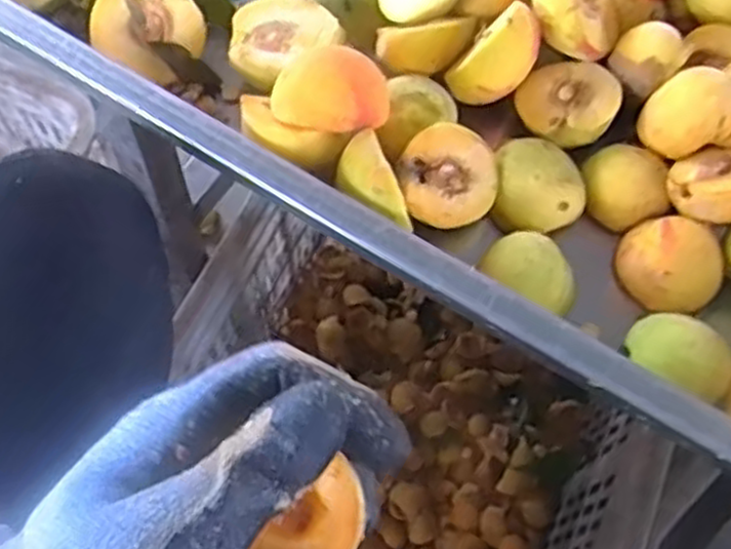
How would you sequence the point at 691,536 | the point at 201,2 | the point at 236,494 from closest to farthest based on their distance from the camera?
the point at 236,494 → the point at 201,2 → the point at 691,536

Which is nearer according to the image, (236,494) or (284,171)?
(236,494)

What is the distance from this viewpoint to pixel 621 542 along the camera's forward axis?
52.7cm

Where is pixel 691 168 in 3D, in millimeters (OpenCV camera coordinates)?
(188, -61, 453)

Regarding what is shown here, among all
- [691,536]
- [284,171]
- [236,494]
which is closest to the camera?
[236,494]

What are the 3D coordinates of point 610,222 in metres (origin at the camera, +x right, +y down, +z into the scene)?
(0.147, -0.031, 0.471)

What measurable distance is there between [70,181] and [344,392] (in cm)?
22.9

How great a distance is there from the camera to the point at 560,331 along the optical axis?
15.69 inches

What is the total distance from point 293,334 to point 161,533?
58.1 centimetres

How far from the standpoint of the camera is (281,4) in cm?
49.8

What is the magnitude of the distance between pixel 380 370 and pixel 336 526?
565mm

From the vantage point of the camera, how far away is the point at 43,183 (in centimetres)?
38.7

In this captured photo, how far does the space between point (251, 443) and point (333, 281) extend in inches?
23.78

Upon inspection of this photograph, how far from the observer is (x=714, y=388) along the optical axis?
1.392 ft

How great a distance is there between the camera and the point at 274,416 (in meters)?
0.216

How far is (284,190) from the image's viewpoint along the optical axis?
1.408 ft

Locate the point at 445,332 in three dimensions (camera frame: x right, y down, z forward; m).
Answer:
(0.084, 0.061, 0.820)

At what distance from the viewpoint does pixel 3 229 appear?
372mm

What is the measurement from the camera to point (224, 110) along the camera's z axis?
505 mm

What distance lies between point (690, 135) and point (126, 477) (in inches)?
14.75

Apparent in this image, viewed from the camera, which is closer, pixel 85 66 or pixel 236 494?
pixel 236 494

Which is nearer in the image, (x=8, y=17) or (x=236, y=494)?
(x=236, y=494)

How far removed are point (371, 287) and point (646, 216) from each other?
401 mm
